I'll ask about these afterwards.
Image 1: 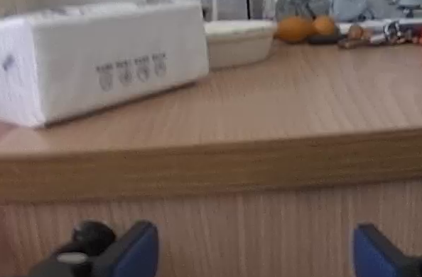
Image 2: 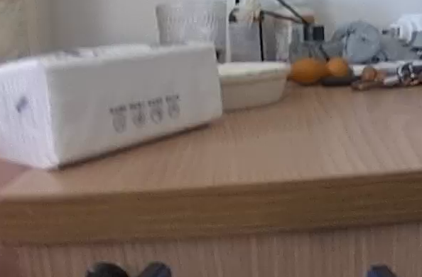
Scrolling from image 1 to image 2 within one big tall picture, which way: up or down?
up

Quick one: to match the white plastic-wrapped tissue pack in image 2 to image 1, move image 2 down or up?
up

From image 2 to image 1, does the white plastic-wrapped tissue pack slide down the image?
no

